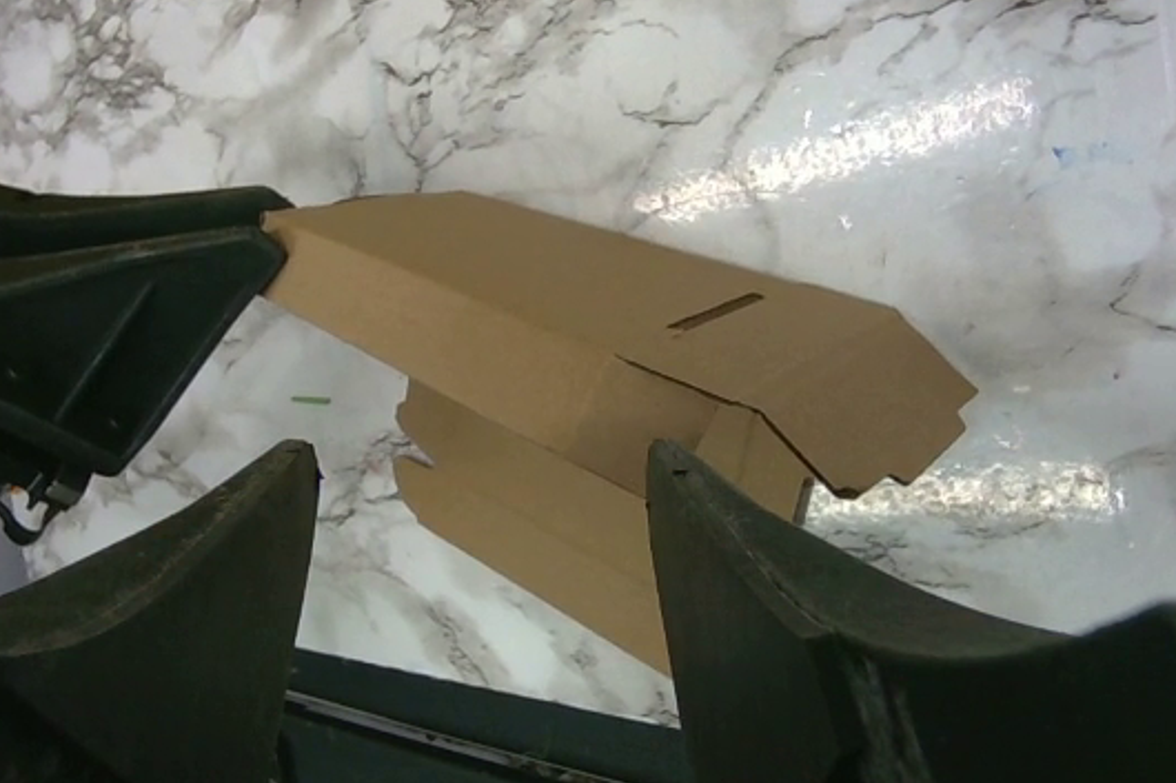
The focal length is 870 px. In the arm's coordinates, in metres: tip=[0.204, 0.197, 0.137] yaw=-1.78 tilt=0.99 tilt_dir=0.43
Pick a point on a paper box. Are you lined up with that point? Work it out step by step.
Paper box: pixel (597, 333)
Where the gripper would land if it went straight down: (597, 429)
Error right in the image: about -0.008 m
Error up in the image: about 0.018 m
Image right, in the arm's axes = (cos(yaw), sin(yaw)) = (cos(-1.78), sin(-1.78)) = (-0.208, -0.978)
Image up, in the arm's axes = (-sin(yaw), cos(yaw)) = (0.978, -0.208)
Move = error right * image right + error up * image up = -0.008 * (-0.208, -0.978) + 0.018 * (0.978, -0.208) = (0.019, 0.004) m
Goal = tip + move = (0.204, 0.197) + (0.019, 0.004) = (0.223, 0.201) m
Length of the move = sqrt(0.019^2 + 0.004^2) = 0.019 m
Lined up (within 0.02 m)? 0.019 < 0.02, so yes
